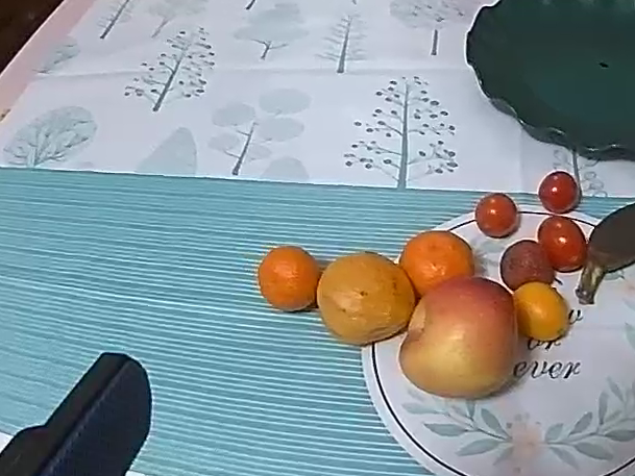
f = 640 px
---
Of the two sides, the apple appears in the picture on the right.
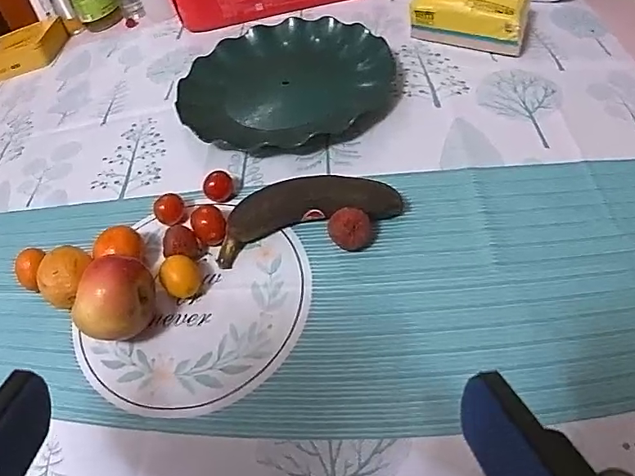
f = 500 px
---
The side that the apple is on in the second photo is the left.
